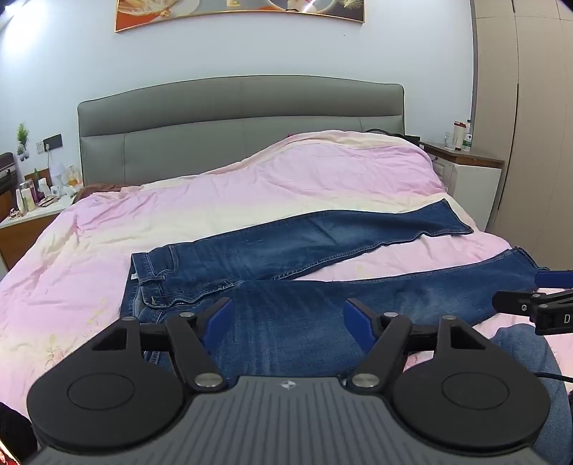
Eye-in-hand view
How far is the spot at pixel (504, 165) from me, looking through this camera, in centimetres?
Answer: 144.6 centimetres
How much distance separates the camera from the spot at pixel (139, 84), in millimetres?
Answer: 1144 millimetres
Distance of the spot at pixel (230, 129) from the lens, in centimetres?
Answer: 123.3 centimetres
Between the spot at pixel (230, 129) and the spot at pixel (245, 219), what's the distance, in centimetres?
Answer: 67.2 centimetres
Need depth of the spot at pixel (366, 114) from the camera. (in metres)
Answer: 1.372 metres
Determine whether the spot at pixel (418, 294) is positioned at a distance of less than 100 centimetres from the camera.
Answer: yes
